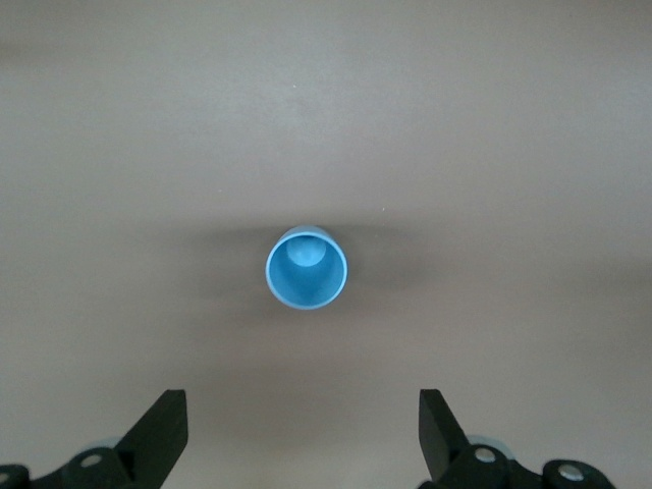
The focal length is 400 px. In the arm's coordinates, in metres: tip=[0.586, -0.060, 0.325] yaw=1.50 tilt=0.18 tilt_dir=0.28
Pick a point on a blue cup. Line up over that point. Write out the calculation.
Blue cup: pixel (307, 269)
Going straight down, the gripper lands at: (303, 235)
Gap right in the image ≈ 0.003 m
Gap up in the image ≈ -0.042 m
Image right, in the arm's axes = (cos(yaw), sin(yaw)) = (cos(1.50), sin(1.50)) = (0.071, 0.997)
Image up, in the arm's axes = (-sin(yaw), cos(yaw)) = (-0.997, 0.071)
Move = gap right · image right + gap up · image up = 0.003 · (0.071, 0.997) + (-0.042) · (-0.997, 0.071) = (0.042, 0.000) m
Target = tip + move = (0.586, -0.060) + (0.042, 0.000) = (0.628, -0.060) m
Length of the move = √(0.042² + 0.000²) = 0.042 m
Lined up already (within 0.02 m)? 0.042 ≥ 0.02, so no
